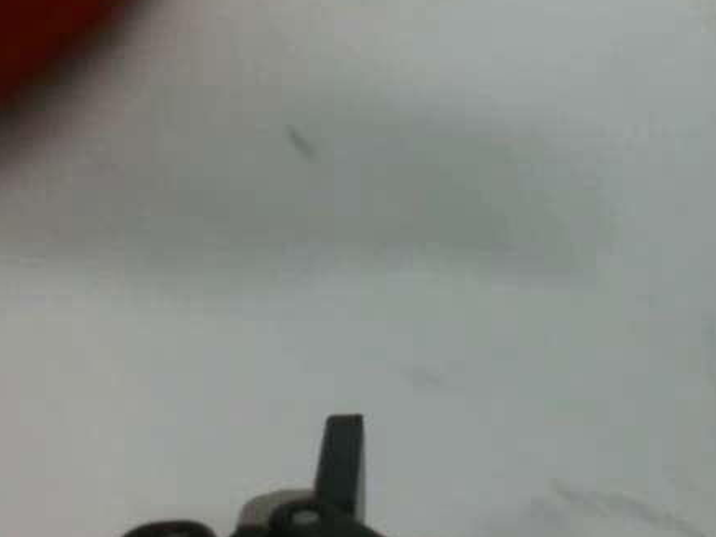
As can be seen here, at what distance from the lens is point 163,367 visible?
0.899 feet

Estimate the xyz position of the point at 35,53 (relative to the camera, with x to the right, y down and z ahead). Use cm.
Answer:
(-8.3, -5.6, 26.4)

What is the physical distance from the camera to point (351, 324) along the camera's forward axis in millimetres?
275

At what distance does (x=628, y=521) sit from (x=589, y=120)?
115 millimetres

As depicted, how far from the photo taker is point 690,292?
27.9cm

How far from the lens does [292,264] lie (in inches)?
10.79

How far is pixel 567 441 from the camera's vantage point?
27.9 cm

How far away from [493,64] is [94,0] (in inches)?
4.24

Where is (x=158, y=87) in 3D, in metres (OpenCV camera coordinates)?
(-0.054, -0.049, 0.271)

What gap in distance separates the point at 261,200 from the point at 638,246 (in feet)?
0.350

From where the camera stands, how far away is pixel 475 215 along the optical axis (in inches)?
10.85

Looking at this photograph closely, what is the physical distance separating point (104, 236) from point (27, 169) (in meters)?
0.026

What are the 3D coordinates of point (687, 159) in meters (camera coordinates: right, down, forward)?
(0.094, -0.031, 0.278)

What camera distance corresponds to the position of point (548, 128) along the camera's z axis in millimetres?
276

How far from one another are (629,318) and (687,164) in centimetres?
4.7

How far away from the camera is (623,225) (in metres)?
0.278

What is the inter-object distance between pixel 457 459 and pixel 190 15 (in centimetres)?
14.2

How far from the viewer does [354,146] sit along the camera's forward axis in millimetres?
273
